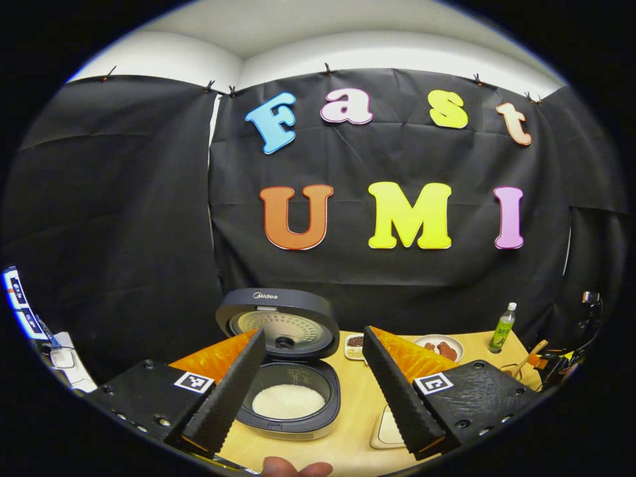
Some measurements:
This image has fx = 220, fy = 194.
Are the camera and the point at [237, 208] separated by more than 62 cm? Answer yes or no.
yes
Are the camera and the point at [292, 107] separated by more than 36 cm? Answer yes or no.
yes
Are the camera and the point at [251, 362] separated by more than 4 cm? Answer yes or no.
yes
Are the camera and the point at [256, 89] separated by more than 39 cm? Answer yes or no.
yes
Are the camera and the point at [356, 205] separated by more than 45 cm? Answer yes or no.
yes
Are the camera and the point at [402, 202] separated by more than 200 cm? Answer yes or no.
no
